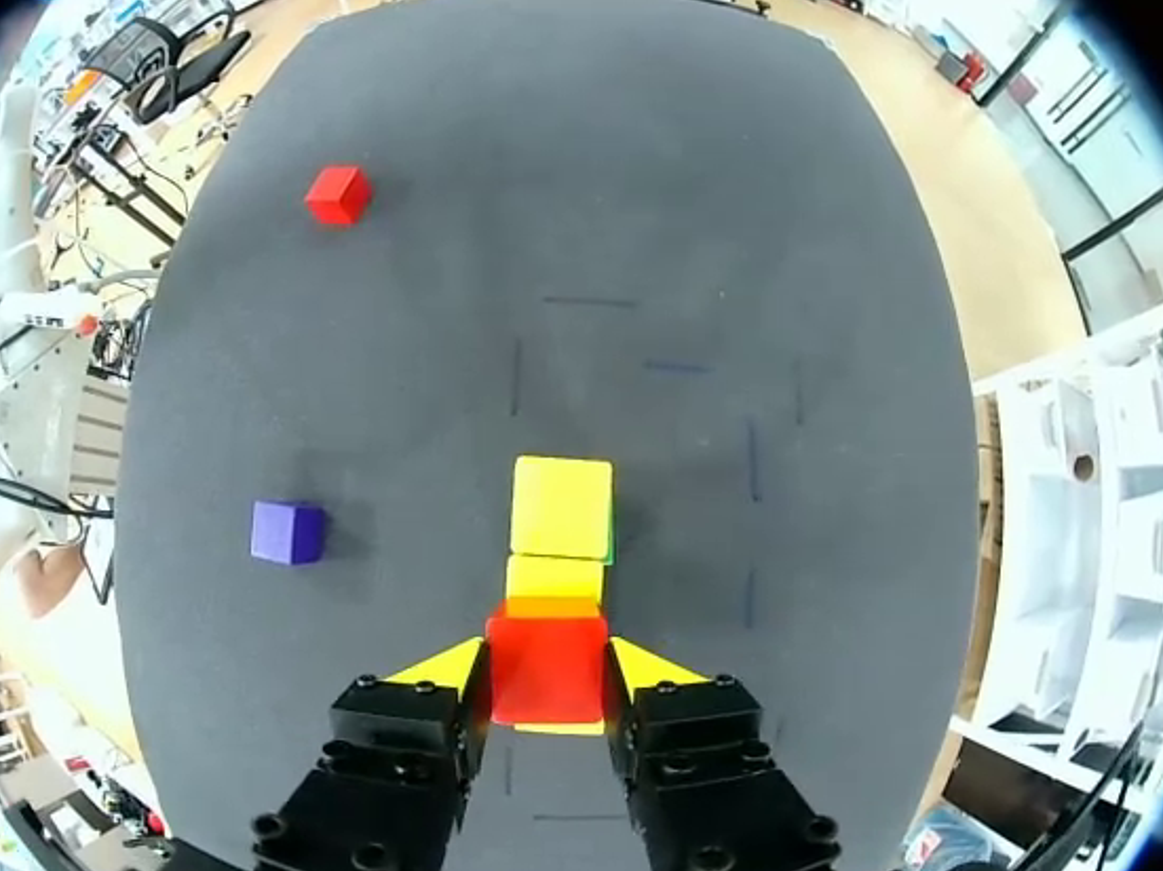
open gripper how much for the yellow cube @ (560, 496) (inches)?
Around 1.2 inches across.
Depth check: which is nearer the camera, the red cube @ (340, 192) or the yellow cube @ (560, 496)?
That would be the yellow cube.
